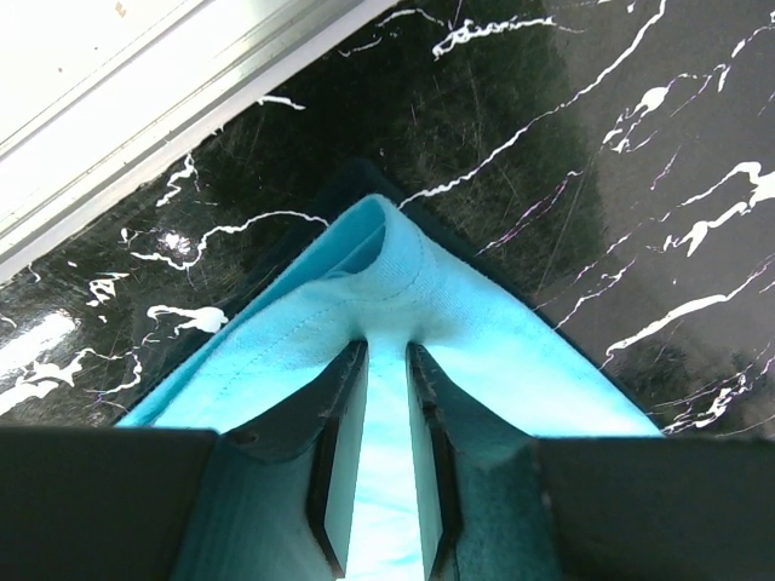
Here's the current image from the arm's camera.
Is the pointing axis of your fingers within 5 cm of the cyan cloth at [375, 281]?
yes
